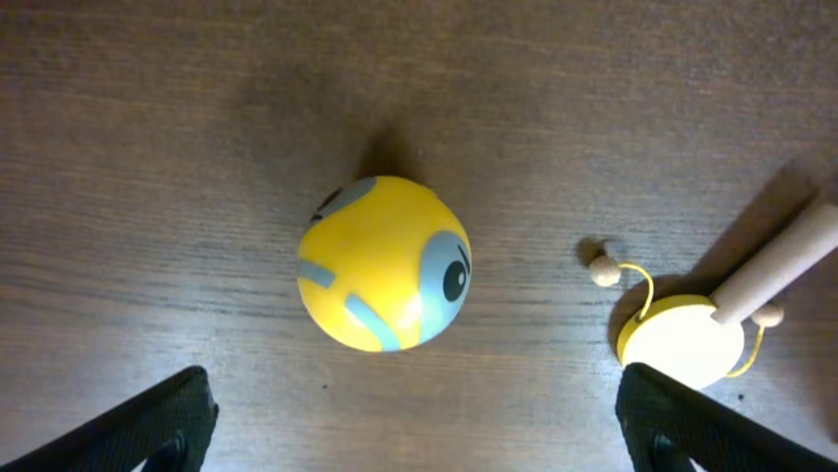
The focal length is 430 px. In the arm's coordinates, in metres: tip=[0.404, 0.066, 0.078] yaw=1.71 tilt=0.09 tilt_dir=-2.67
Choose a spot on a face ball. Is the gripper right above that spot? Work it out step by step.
Face ball: at (385, 249)
Going straight down, the gripper lands at: (420, 316)
Offset right in the image: about -0.010 m
Offset up in the image: about 0.020 m
Image right, in the arm's axes = (cos(yaw), sin(yaw)) = (cos(1.71), sin(1.71)) = (-0.139, 0.990)
Image up, in the arm's axes = (-sin(yaw), cos(yaw)) = (-0.990, -0.139)
Move = offset right * image right + offset up * image up = -0.010 * (-0.139, 0.990) + 0.020 * (-0.990, -0.139) = (-0.018, -0.013) m
New position = tip + move = (0.404, 0.066) + (-0.018, -0.013) = (0.386, 0.053) m
Length of the move = sqrt((-0.018)^2 + (-0.013)^2) = 0.022 m
Lined up (within 0.02 m)? 0.022 >= 0.02, so no
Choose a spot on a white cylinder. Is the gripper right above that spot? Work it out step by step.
White cylinder: at (804, 243)
Going straight down, the gripper lands at: (420, 316)
Offset right in the image: about 0.142 m
Offset up in the image: about 0.007 m
Image right, in the arm's axes = (cos(yaw), sin(yaw)) = (cos(1.71), sin(1.71)) = (-0.139, 0.990)
Image up, in the arm's axes = (-sin(yaw), cos(yaw)) = (-0.990, -0.139)
Move = offset right * image right + offset up * image up = 0.142 * (-0.139, 0.990) + 0.007 * (-0.990, -0.139) = (-0.027, 0.140) m
New position = tip + move = (0.404, 0.066) + (-0.027, 0.140) = (0.377, 0.206) m
Length of the move = sqrt((-0.027)^2 + 0.140^2) = 0.143 m
Lined up (within 0.02 m)? 0.143 >= 0.02, so no
